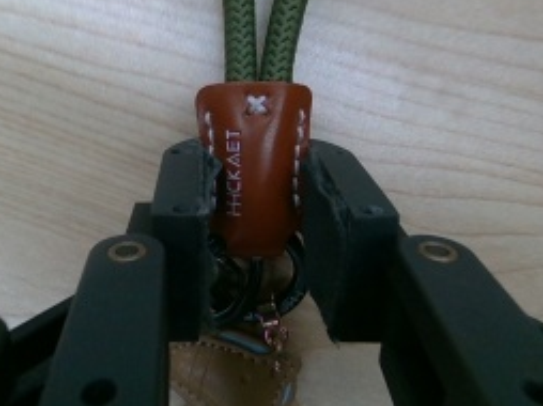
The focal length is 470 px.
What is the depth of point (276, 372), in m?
0.092
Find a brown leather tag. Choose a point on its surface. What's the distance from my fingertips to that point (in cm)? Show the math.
Where the fingertips would meet: pixel (253, 180), depth ≈ 11.2 cm
Brown leather tag: pixel (251, 114), depth ≈ 8.5 cm
Forward = object depth − fingertip depth = 8.5 − 11.2 = -2.7 cm
Right of the fingertips ≈ -0.3 cm
Down from the fingertips ≈ -1.4 cm
Straight-line distance = √(forward² + right² + down²) = √((-2.7)² + (-0.3)² + (-1.4)²) = 3.1 cm
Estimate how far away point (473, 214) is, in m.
0.118
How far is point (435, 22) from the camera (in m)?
0.115
